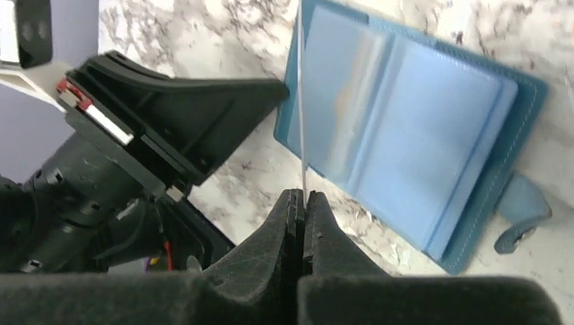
Q: Quick one: the spot at <251, 144> nearer the lens than the spot at <42, 47>?
A: No.
Q: From this vantage point, how far off is the spot at <199, 209>? Answer in a sentence.
A: It's roughly 41.7 cm from the lens.
Q: Checking: how far is the spot at <103, 185> from my camera right now? Tell me briefly.
A: Around 27.4 cm.
Q: Which of these two is further from the camera: the spot at <313, 34>, the spot at <271, 213>? Answer in a sentence.
A: The spot at <313, 34> is farther.
Q: Give me the depth of the spot at <517, 13>. Answer in a sentence.
A: Its depth is about 17.0 cm.
Q: Distance, the spot at <199, 209> to the spot at <103, 185>? Answer in a sentence.
A: It comes to 14.9 cm.
